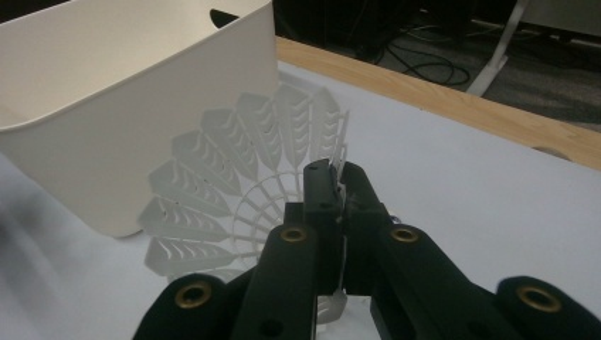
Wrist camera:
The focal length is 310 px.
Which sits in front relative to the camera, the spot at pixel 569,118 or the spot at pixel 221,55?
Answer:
The spot at pixel 221,55.
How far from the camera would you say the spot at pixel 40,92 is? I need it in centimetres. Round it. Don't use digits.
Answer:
Thirty-two centimetres.
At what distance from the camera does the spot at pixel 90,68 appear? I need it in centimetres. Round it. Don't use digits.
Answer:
Thirty-four centimetres.
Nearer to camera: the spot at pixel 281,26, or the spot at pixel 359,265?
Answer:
The spot at pixel 359,265.
